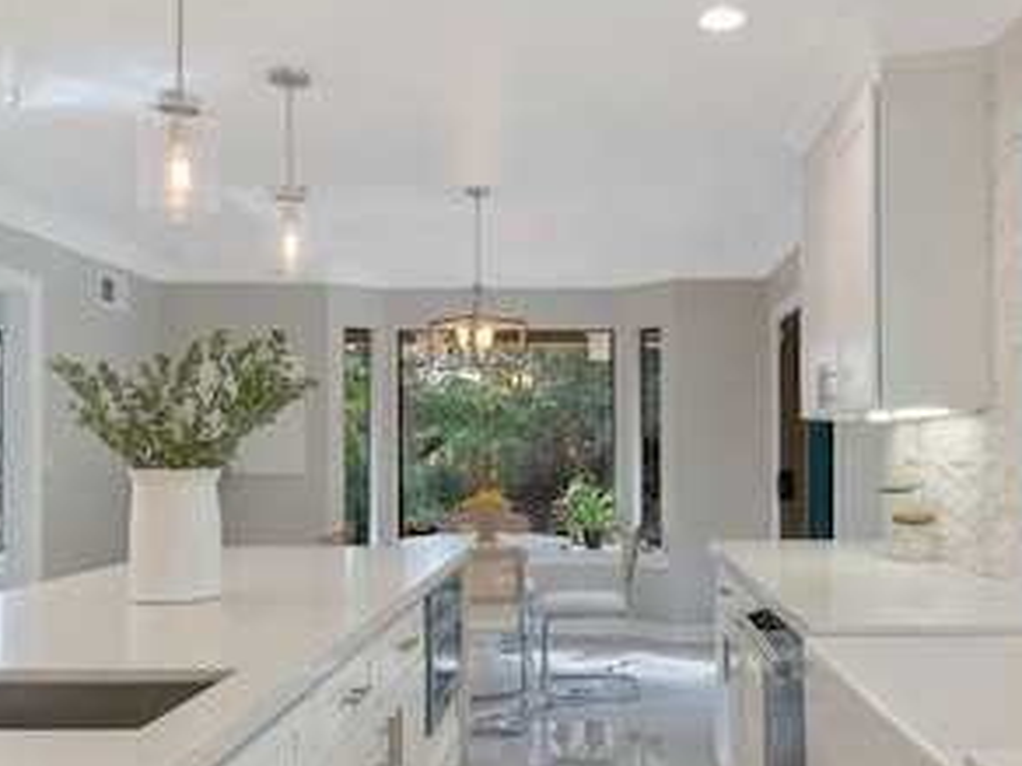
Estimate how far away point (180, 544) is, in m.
2.484
